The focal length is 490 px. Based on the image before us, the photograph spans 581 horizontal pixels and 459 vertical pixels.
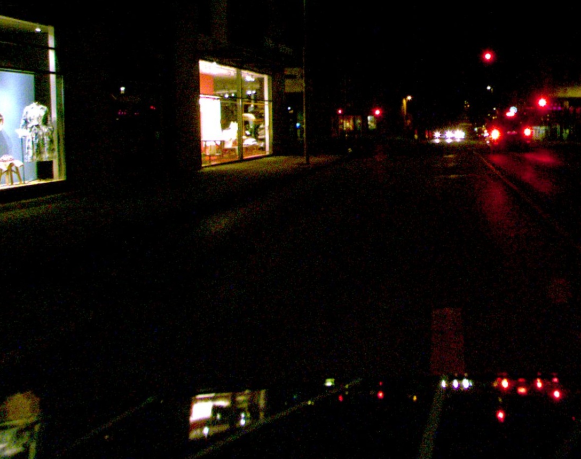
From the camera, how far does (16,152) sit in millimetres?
12279

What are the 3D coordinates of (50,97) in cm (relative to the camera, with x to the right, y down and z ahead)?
(-465, -288, 1205)

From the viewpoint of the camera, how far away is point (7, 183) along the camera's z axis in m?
11.5

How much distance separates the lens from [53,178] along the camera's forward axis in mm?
13530

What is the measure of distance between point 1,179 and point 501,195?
32.2 ft

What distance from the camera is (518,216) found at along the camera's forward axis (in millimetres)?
7612

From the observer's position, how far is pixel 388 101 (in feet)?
170

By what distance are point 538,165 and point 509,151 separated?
7656mm

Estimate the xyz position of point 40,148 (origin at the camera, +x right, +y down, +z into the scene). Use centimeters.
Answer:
(-467, -176, 1195)

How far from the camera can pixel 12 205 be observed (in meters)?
11.3

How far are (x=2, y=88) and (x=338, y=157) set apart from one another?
13.0 m

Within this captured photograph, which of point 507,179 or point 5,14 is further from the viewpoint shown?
point 507,179

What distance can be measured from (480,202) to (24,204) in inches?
347

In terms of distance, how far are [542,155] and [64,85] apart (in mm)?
16901

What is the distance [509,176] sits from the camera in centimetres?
1300

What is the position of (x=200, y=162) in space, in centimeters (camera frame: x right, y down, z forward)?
(-243, -217, 1708)

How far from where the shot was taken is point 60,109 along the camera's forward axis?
12.0m

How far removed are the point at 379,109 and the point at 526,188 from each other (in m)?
40.3

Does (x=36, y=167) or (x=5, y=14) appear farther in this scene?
(x=36, y=167)

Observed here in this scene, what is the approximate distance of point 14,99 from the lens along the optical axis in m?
12.0
